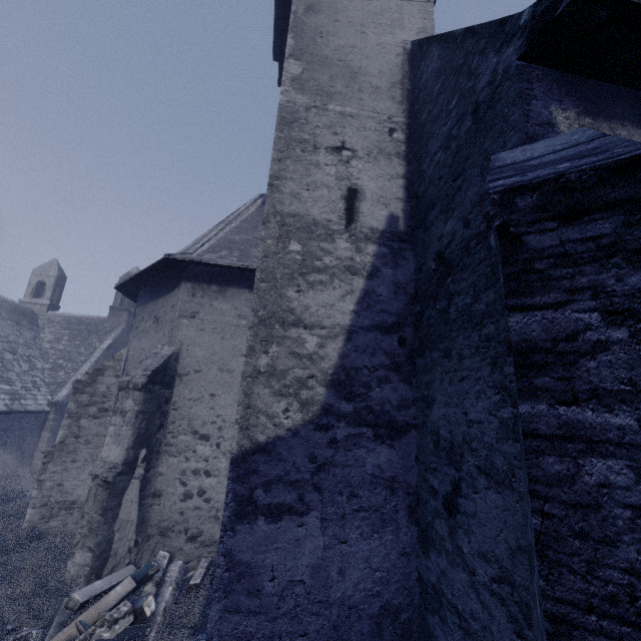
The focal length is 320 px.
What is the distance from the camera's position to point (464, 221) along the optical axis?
3.77m

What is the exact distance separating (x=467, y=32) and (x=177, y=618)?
9.71 metres

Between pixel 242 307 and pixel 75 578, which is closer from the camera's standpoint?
pixel 75 578

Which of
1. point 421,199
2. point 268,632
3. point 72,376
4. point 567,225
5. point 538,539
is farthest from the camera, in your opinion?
point 72,376

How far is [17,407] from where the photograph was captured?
44.2 feet

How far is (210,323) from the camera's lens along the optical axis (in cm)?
852

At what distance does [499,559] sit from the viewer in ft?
8.79

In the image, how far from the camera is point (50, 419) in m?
15.3

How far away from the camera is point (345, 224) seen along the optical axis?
16.9ft

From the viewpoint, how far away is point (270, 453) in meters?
4.05

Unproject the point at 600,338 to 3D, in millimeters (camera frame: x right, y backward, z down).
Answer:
(1215, -1391, 76)

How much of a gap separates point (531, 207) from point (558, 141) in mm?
1351

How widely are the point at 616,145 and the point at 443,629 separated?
4480 mm

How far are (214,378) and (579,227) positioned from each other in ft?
26.1

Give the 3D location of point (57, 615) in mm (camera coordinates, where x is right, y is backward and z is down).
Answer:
(-4137, -5043, 4641)

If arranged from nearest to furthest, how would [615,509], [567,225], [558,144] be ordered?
[615,509]
[567,225]
[558,144]

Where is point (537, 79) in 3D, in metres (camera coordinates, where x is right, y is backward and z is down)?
(2.12, -3.13, -2.36)

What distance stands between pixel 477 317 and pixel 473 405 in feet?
2.92

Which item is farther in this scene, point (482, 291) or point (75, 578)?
point (75, 578)

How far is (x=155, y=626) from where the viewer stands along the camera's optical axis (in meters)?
5.03

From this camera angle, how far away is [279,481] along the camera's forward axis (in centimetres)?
398

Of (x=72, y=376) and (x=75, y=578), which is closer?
(x=75, y=578)

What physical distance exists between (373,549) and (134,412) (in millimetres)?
5538
